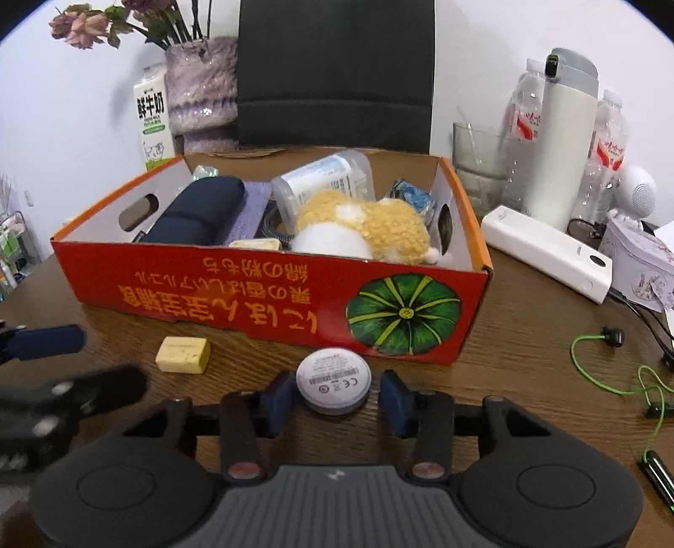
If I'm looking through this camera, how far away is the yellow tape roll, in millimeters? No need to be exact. not visible
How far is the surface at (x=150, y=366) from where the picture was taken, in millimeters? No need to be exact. 179 mm
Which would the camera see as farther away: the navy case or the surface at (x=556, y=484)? the navy case
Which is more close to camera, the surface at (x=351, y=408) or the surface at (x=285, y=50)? the surface at (x=351, y=408)
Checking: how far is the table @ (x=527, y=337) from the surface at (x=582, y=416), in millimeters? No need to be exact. 74 mm
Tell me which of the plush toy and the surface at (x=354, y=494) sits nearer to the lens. the surface at (x=354, y=494)
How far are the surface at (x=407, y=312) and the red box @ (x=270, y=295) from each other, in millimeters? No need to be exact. 74 mm
